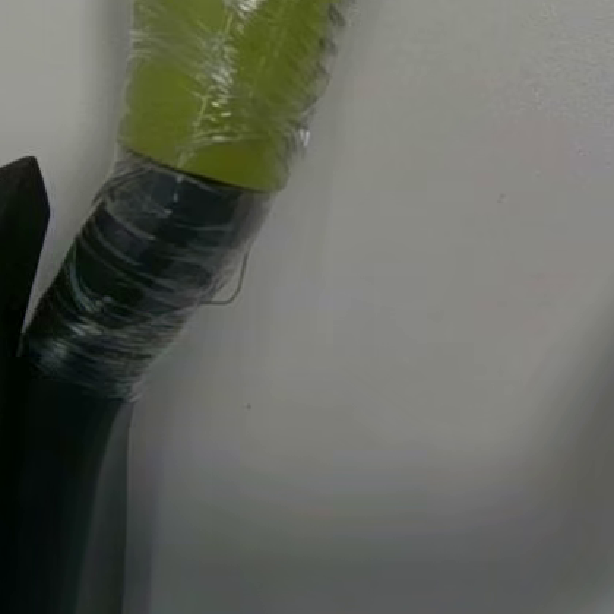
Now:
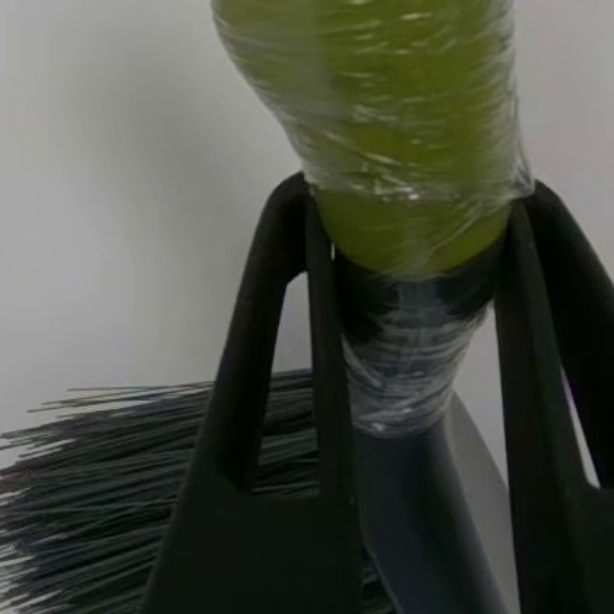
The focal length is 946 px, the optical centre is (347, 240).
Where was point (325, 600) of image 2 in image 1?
on the gripper
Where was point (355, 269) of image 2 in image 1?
on the gripper
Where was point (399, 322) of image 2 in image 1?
on the gripper
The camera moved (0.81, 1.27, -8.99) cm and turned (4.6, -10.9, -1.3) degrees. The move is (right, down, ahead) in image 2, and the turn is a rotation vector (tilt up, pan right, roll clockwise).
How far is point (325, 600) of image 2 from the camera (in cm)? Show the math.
Match in image 1: it moves with the camera, so can't triangulate
Estimated depth: about 7.1 cm
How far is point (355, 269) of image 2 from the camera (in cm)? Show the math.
Match in image 1: it moves with the camera, so can't triangulate
Estimated depth: about 10.9 cm
